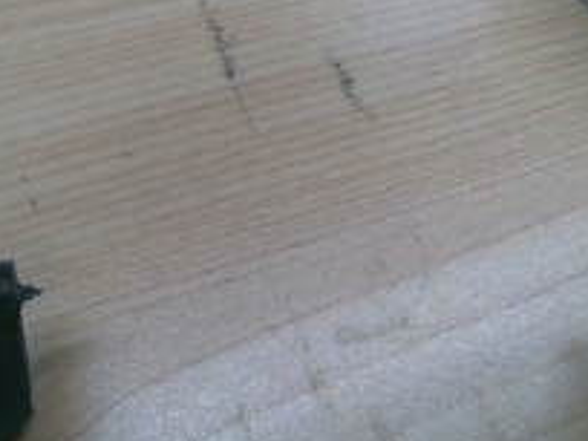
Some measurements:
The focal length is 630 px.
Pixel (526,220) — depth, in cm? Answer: 11.4 cm.
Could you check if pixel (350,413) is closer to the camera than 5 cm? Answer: Nope.
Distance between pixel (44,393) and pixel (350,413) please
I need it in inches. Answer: 1.9 in.
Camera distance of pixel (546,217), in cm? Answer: 11.5 cm.
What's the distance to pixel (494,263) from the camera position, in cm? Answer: 11.0 cm.
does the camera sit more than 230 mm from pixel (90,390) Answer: Nope.
